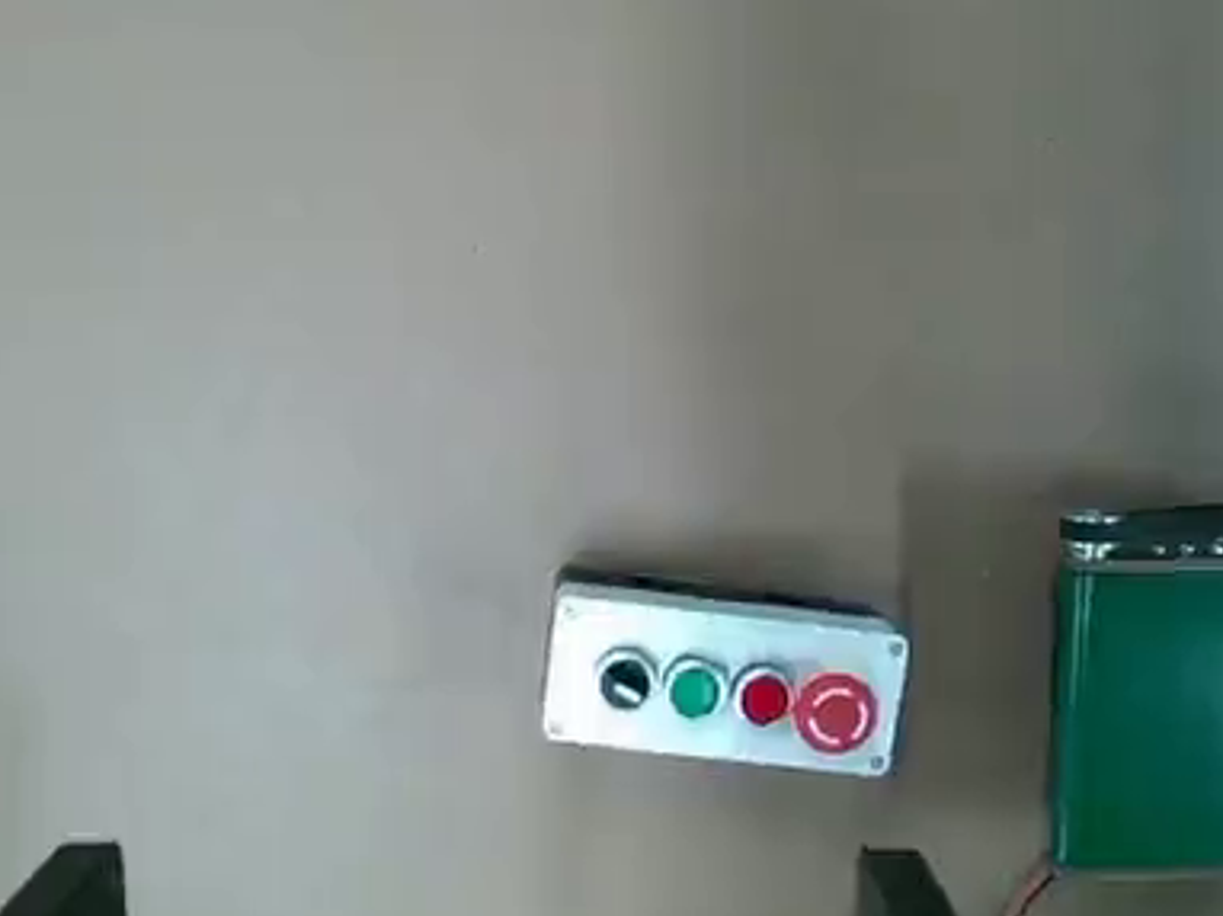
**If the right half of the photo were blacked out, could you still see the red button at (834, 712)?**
no

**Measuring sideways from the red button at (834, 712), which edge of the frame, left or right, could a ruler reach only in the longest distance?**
left

